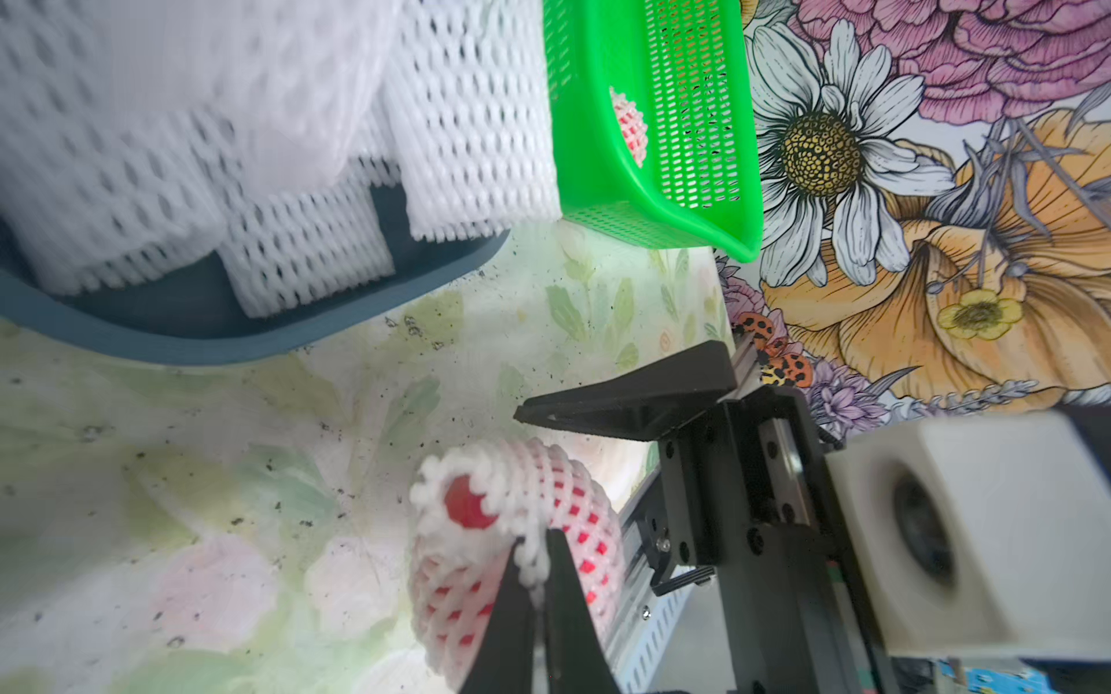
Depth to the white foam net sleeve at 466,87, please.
about 0.137 m
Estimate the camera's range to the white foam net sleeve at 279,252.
about 0.139 m
